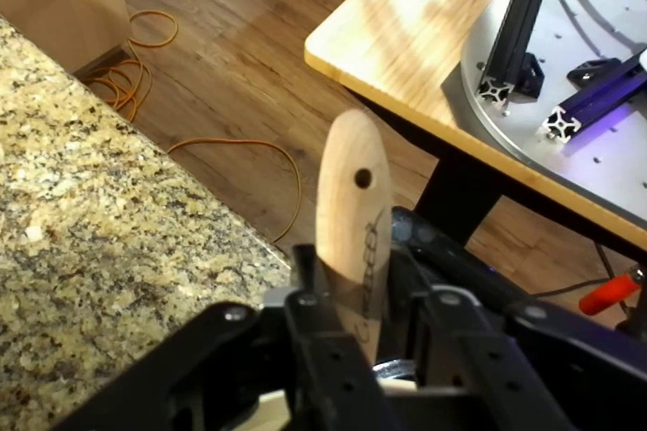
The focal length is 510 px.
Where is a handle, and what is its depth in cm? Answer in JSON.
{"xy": [355, 198], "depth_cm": 14.5}
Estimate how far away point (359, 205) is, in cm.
14.6
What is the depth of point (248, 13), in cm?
182.2
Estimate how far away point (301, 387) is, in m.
0.102
